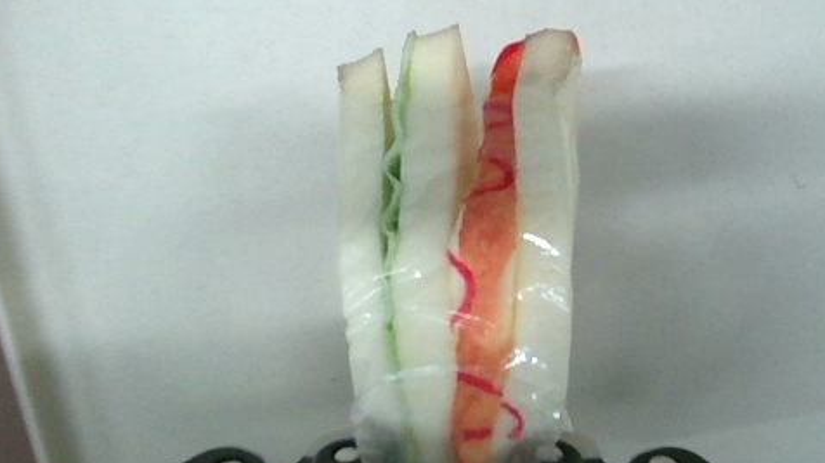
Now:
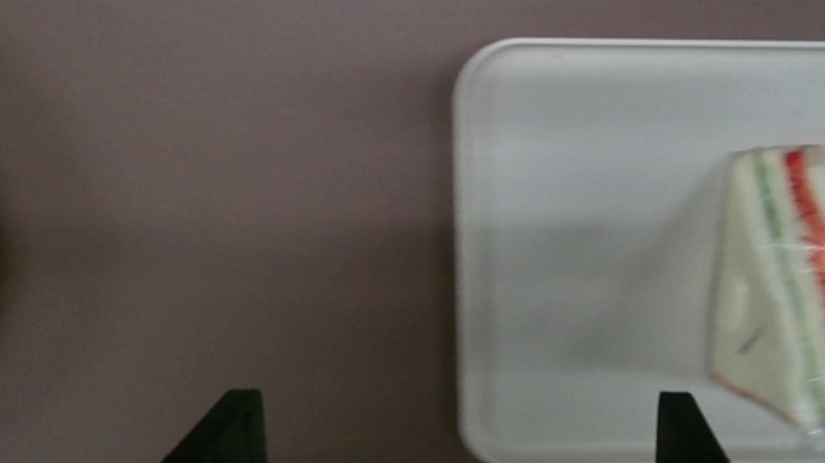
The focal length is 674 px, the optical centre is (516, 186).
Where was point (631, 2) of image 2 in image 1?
out of view
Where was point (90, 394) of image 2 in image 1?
out of view
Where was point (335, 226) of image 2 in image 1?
out of view
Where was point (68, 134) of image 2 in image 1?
out of view
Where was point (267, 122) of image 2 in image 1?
out of view
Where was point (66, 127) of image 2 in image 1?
out of view
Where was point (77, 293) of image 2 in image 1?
out of view
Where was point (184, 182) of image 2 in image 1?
out of view
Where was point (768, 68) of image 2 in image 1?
out of view
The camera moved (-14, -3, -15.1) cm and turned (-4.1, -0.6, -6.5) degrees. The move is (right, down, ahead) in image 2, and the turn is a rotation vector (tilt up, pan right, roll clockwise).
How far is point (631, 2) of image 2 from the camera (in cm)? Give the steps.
Match in image 1: out of view, so can't triangulate
Depth by eye ≈ 34.9 cm
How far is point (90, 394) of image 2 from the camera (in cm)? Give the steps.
Match in image 1: out of view, so can't triangulate
Depth by eye ≈ 40.8 cm
